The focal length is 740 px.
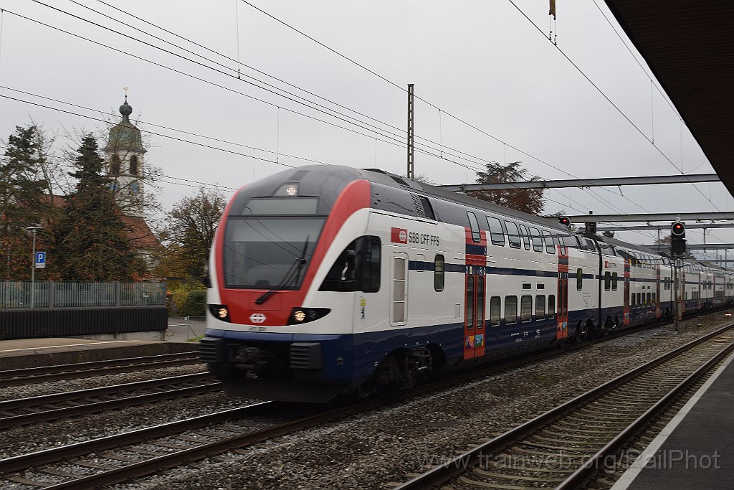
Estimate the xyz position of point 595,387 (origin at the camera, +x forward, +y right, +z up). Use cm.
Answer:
(1402, 430, -267)

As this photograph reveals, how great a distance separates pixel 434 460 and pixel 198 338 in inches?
962

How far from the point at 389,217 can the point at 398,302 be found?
1350mm

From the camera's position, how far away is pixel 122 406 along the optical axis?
37.3 feet

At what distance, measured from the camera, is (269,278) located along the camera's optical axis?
34.6ft

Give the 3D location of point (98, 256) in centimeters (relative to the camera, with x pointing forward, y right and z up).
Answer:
(3472, -1251, -53)

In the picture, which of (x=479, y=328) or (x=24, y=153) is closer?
(x=479, y=328)

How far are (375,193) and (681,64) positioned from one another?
15.1 ft

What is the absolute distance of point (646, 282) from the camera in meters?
32.7

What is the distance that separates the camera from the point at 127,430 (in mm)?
9891

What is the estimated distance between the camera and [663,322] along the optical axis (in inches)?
1518

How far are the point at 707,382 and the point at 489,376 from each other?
421 cm

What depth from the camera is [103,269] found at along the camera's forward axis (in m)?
35.1

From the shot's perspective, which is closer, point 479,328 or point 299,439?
point 299,439

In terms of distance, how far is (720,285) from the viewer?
59625mm

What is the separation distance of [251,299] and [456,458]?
12.9 ft

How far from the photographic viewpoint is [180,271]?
58656mm

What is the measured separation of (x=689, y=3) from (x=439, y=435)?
589cm

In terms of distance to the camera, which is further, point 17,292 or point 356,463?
point 17,292

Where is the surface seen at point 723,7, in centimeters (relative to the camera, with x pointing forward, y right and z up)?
(739, 354, 236)

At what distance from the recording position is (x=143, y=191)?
36.0 m

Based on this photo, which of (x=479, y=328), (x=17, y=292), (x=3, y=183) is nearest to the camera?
(x=479, y=328)

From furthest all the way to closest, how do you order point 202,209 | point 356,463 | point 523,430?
1. point 202,209
2. point 523,430
3. point 356,463
